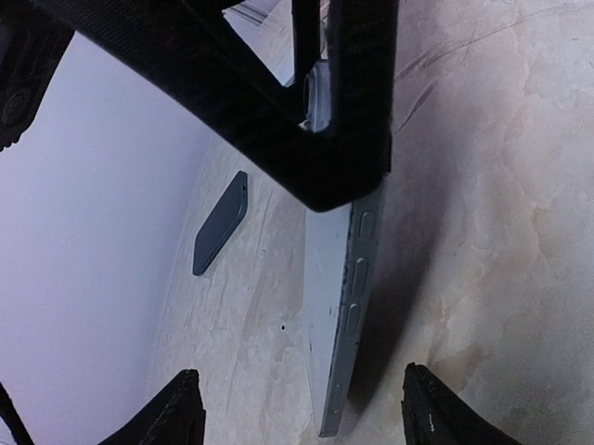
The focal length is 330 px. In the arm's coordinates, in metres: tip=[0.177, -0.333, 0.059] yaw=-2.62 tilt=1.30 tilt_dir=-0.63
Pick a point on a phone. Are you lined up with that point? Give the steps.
Phone: at (227, 213)
Spot straight below the gripper: (339, 387)
Error right in the picture ≈ -0.198 m
Error up in the picture ≈ 0.211 m
Picture right, in the arm's axes = (cos(yaw), sin(yaw)) = (cos(-2.62), sin(-2.62)) = (-0.867, -0.498)
Picture up, in the arm's axes = (-sin(yaw), cos(yaw)) = (0.498, -0.867)
Move = error right × picture right + error up × picture up = -0.198 × (-0.867, -0.498) + 0.211 × (0.498, -0.867) = (0.277, -0.084) m
Goal = tip + move = (0.177, -0.333) + (0.277, -0.084) = (0.454, -0.417) m
Length of the move = √(0.277² + (-0.084)²) = 0.289 m
Lined up (within 0.02 m)? 0.289 ≥ 0.02, so no
